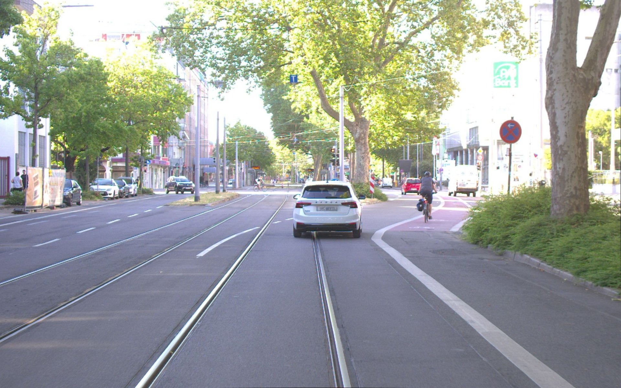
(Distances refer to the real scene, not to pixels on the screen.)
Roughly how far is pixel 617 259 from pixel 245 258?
7.43 metres

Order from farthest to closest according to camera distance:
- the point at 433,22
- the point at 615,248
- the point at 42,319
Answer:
the point at 433,22 → the point at 615,248 → the point at 42,319

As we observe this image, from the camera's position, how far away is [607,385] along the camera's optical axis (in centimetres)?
814

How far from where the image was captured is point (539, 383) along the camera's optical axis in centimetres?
818

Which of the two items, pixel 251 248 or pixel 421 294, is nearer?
pixel 421 294

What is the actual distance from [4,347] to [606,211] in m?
13.7

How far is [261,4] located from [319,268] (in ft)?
158

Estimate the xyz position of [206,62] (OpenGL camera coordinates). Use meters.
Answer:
(-6.21, 7.71, -67.65)

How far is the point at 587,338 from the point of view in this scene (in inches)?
416

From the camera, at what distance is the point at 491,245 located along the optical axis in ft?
82.6

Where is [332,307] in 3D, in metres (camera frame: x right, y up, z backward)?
(0.28, -1.37, -12.94)

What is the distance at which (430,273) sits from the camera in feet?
58.0

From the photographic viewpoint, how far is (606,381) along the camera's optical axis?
8346 millimetres

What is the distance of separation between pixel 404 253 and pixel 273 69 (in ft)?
157

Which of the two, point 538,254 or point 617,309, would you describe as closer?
point 617,309

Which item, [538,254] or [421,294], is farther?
[538,254]

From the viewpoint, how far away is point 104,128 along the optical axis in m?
73.0

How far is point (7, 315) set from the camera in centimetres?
1190

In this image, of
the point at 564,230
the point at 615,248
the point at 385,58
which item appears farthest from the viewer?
the point at 385,58

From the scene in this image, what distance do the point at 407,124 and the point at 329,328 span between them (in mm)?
69045

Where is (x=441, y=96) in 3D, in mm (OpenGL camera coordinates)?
(7671, 5394, -64023)

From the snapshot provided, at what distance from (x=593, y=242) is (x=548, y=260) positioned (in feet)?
5.11

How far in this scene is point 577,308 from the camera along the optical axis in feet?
43.4
